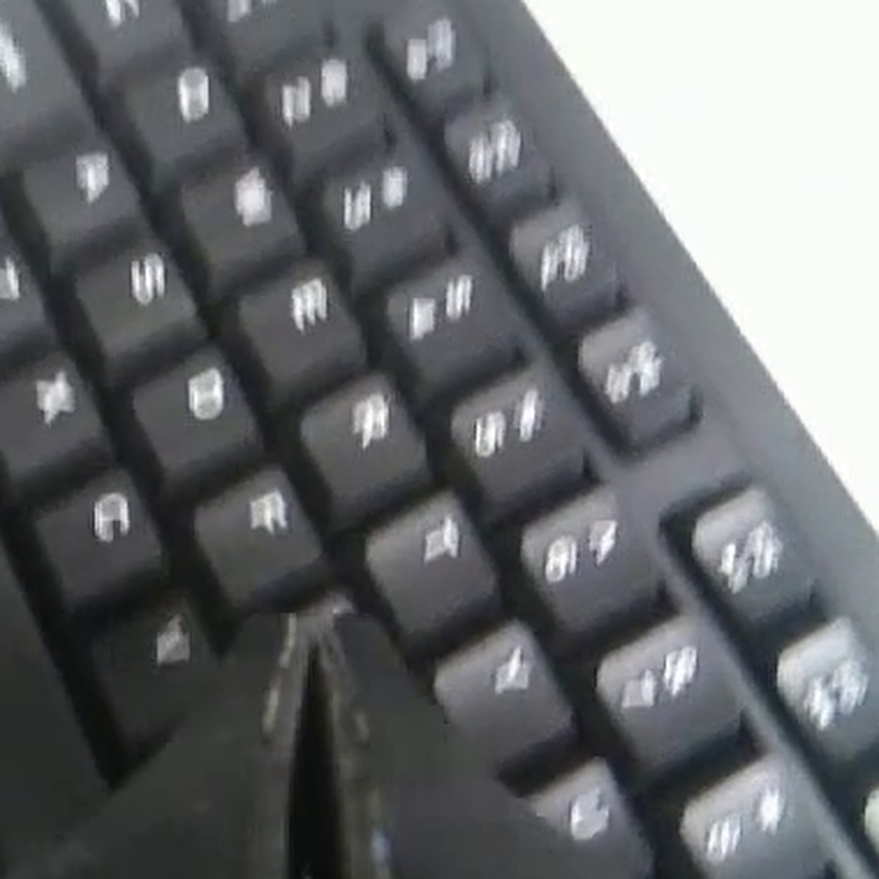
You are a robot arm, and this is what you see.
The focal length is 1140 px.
The keyboard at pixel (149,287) lies roughly 73 mm from the fingertips.
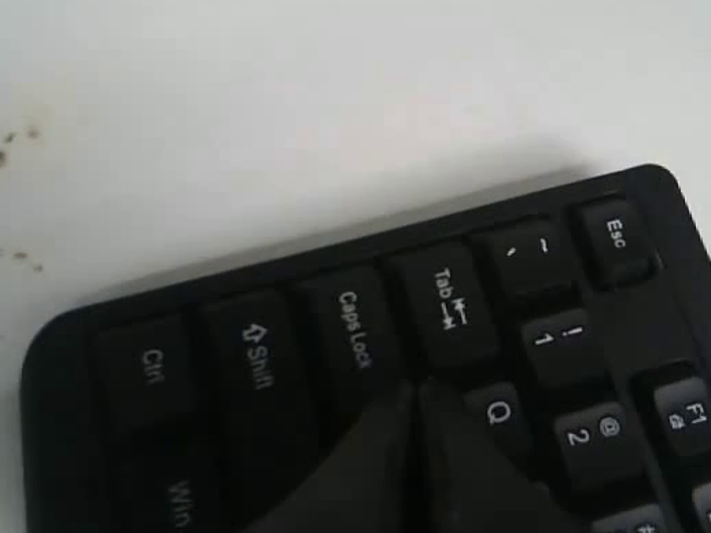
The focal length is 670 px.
The keyboard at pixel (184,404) lies roughly 43 mm from the fingertips.
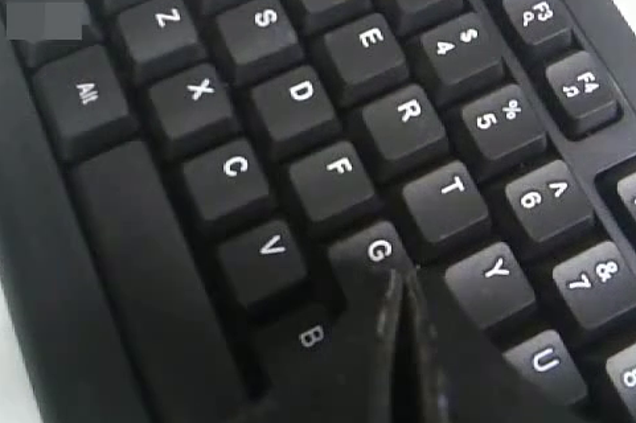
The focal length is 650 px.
The keyboard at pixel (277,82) lies roughly 61 mm from the fingertips.
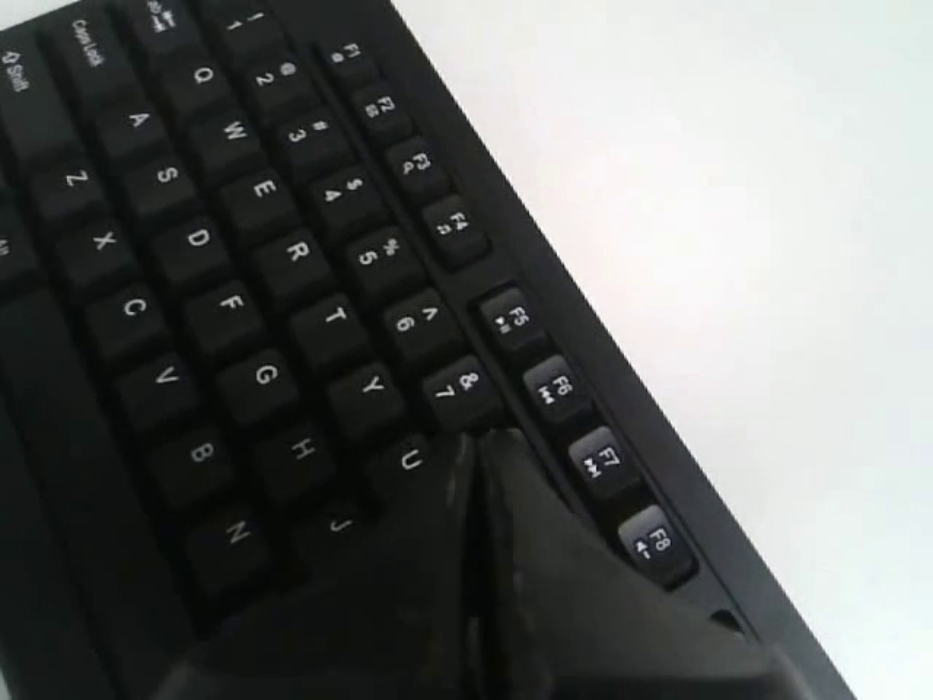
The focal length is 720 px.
The keyboard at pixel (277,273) lies roughly 79 mm from the fingertips.
